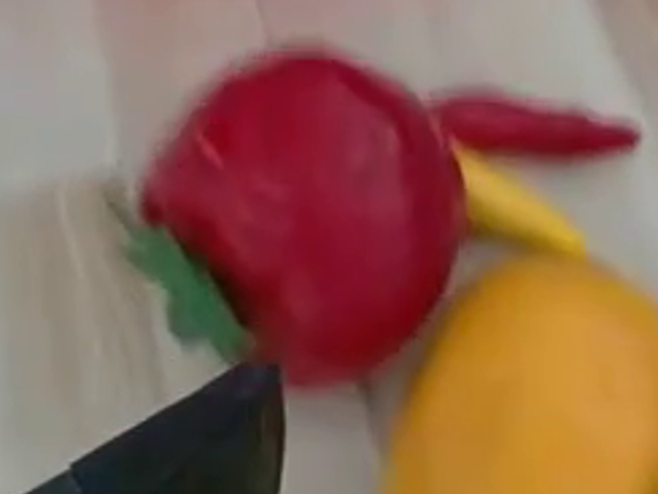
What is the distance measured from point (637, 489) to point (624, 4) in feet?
0.498

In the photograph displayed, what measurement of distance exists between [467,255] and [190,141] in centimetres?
8.2

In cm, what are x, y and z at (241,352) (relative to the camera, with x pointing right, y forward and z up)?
(-1.7, 17.4, -2.1)

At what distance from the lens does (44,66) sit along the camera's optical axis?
9.46 inches

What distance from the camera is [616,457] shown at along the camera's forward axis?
0.498 feet

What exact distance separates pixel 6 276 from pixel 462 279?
0.110 meters

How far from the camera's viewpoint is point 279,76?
17.2 cm

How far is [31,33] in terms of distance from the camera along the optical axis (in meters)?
0.244

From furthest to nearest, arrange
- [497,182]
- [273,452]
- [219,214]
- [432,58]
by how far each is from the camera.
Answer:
[432,58]
[497,182]
[219,214]
[273,452]

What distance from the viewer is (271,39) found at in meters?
0.243

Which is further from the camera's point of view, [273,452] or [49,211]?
[49,211]

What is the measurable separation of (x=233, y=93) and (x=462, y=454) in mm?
81

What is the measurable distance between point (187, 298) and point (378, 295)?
0.038 m

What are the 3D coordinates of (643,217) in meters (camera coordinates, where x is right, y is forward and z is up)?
(0.083, 0.223, 0.008)

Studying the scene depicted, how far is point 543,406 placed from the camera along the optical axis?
0.156 meters

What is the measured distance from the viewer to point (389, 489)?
16.1 cm

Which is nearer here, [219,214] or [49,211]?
[219,214]

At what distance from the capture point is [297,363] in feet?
0.562

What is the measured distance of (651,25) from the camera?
244mm

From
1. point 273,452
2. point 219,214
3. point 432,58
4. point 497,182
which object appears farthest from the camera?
point 432,58

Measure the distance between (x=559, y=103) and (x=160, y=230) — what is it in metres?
0.121

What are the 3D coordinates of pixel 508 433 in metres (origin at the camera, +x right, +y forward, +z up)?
(0.032, 0.155, -0.034)

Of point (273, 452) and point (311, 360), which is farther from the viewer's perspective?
point (311, 360)
